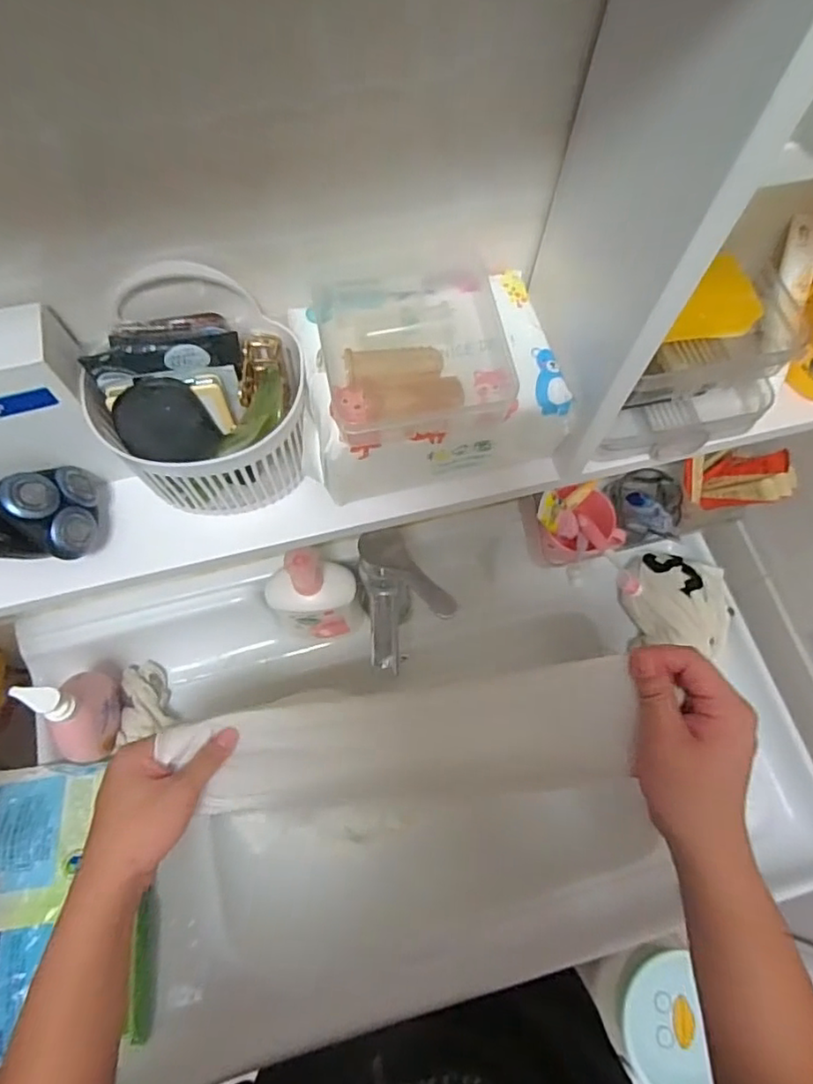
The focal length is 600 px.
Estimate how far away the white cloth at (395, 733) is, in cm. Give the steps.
Edges: (161, 764), (635, 693)
True span: about 37.8 cm
Span in the image = sqrt((635 - 161)^2 + (764 - 693)^2) = 479 px
Distance = focal length * true span / span in the image = 600 * 37.8 / 479 = 47.3 cm
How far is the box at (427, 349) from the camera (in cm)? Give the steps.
Edges: (325, 372), (506, 338)
True span: about 10.2 cm
Span in the image = sqrt((506 - 325)^2 + (372 - 338)^2) = 184 px
Distance = focal length * true span / span in the image = 600 * 10.2 / 184 = 33.3 cm
